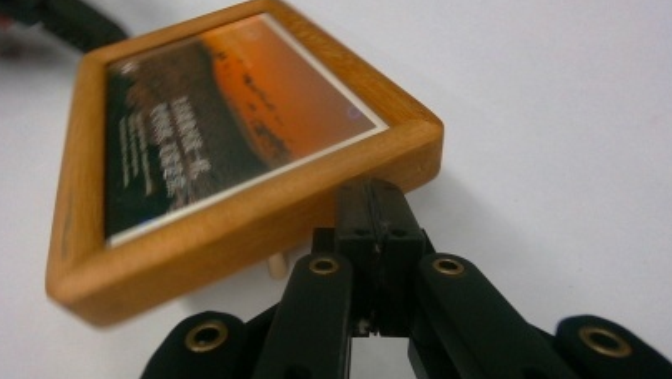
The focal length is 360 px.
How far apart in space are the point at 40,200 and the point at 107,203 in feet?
0.32

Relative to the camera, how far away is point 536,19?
237 millimetres

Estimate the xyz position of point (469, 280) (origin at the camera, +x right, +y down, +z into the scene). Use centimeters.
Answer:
(2.5, 1.7, 6.8)

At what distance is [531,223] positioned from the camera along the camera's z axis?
16.0 centimetres

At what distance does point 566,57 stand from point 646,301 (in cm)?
14.4

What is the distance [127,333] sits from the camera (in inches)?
5.49

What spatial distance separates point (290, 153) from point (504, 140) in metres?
0.12

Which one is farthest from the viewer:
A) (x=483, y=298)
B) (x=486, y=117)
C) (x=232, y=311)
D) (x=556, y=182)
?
(x=486, y=117)

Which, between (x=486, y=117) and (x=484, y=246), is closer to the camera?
(x=484, y=246)

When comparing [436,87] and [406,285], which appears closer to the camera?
[406,285]

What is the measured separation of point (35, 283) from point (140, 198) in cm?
8.9

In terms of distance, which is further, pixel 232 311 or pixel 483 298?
pixel 232 311

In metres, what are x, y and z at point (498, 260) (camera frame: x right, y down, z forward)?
(0.068, 0.030, 0.152)

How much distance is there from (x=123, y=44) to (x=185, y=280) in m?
0.16

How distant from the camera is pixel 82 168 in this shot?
12.2cm

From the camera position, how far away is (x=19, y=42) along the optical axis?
0.24 meters

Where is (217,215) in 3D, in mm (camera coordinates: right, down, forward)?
(-38, 8, 115)

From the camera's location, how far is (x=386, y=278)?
0.08 meters

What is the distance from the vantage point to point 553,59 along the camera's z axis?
21.6 cm

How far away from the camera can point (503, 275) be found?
149 mm

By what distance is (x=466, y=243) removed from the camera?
156mm

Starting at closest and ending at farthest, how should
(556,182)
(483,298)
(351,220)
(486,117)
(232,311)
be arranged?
(483,298) < (351,220) < (232,311) < (556,182) < (486,117)

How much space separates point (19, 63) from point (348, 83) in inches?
8.98
